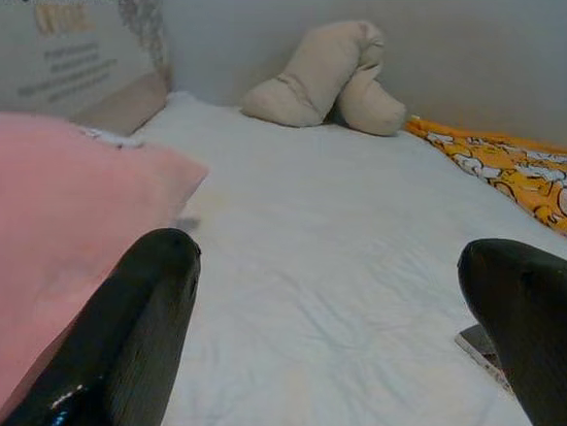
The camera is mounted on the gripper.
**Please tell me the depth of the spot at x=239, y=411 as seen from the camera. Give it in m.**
about 0.311 meters

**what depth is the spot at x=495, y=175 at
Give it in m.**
about 1.004 meters

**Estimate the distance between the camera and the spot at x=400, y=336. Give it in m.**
about 0.419 meters

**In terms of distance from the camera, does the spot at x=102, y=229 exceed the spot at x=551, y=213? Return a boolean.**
false

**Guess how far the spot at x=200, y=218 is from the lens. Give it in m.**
about 0.585 meters

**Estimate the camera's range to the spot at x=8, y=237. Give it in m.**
about 0.252 meters

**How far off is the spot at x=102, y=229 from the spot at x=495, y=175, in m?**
about 0.956 meters

